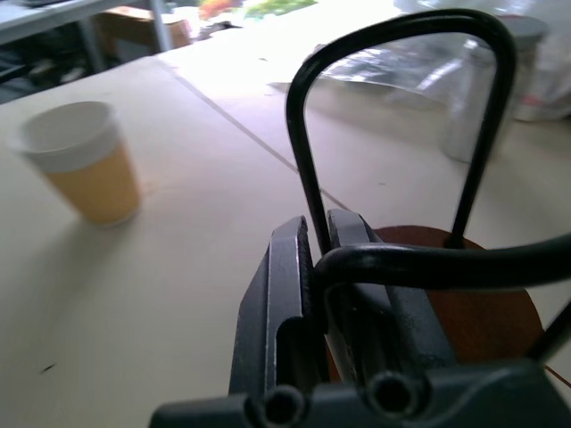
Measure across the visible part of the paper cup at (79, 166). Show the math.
Real size ≈ 6.4 cm
Endpoints: (58, 189), (118, 127)
Size in pixels = sqrt((118 - 58)^2 + (189 - 127)^2) = 86 px
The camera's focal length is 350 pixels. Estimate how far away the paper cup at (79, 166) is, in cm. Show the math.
Depth = focal length * real size / size in pixels = 350 * 6.4 / 86 = 26.0 cm
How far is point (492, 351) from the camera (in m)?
0.10
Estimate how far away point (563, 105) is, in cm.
32.0
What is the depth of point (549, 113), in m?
0.33
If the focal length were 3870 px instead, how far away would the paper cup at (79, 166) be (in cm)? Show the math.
Depth = focal length * real size / size in pixels = 3870 * 6.4 / 86 = 288.0 cm
